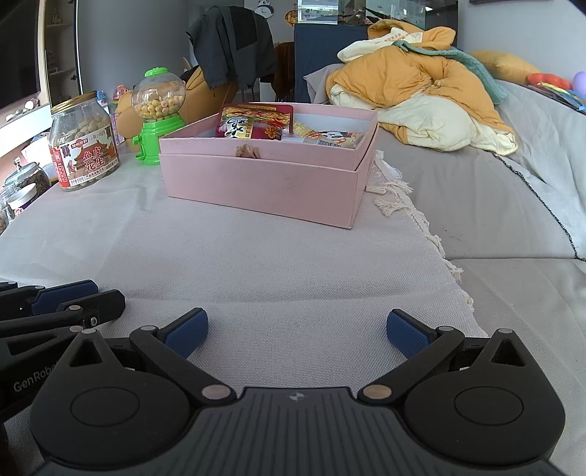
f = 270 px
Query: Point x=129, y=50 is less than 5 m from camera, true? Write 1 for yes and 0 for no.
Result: 1
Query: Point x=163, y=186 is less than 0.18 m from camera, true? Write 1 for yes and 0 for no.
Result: 0
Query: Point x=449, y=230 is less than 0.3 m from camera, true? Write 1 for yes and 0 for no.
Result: 0
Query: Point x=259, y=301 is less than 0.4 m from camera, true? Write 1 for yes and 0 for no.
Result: 1
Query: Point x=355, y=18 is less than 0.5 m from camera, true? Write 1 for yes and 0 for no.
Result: 0
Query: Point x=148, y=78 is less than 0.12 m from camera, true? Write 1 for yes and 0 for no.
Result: 0
